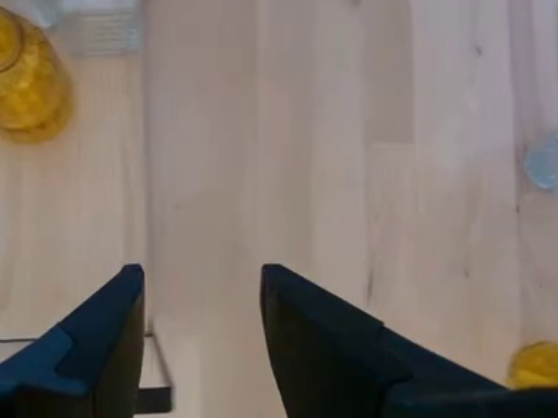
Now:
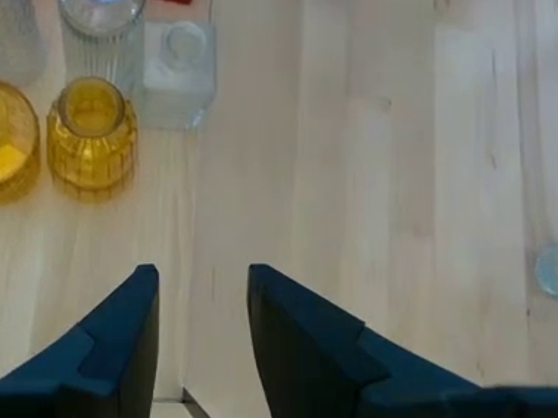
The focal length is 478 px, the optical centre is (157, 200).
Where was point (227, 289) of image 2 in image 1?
[193, 218]
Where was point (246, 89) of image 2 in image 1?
[197, 2]
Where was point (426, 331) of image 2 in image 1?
[408, 241]
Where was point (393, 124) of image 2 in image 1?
[364, 22]
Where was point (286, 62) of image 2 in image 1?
out of view
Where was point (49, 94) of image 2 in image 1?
out of view
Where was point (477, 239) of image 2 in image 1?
[461, 138]
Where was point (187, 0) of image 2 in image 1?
out of view
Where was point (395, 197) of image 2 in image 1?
[369, 103]
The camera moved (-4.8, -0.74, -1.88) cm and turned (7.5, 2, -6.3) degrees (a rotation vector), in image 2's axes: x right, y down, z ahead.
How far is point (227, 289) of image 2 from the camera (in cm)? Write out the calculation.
In image 1: (193, 218)
Lens distortion: small
With the camera's turn undone = (193, 218) rotated by (-7.5, -2, 6.3) degrees = (171, 284)
Shift in x = 171 - 227 = -56 px
Pixels from centre = 171 - 157 = 14 px
Depth = (focal length * move right - pixels from centre * move ahead) / shift = (478 * (-4.8) - 14 * (-1.88)) / (-56) = (-2294.4 - (-26.32)) / (-56) = -2268.08 / (-56) = 40.5 cm
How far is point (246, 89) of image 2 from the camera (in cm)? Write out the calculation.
In image 1: (197, 2)
Lens distortion: small
With the camera's turn undone = (197, 2) rotated by (-7.5, -2, 6.3) degrees = (196, 77)
Shift in x = 196 - 246 = -50 px
Pixels from centre = 196 - 157 = 39 px
Depth = (focal length * move right - pixels from centre * move ahead) / shift = (478 * (-4.8) - 39 * (-1.88)) / (-50) = (-2294.4 - (-73.32)) / (-50) = -2221.08 / (-50) = 44.4 cm
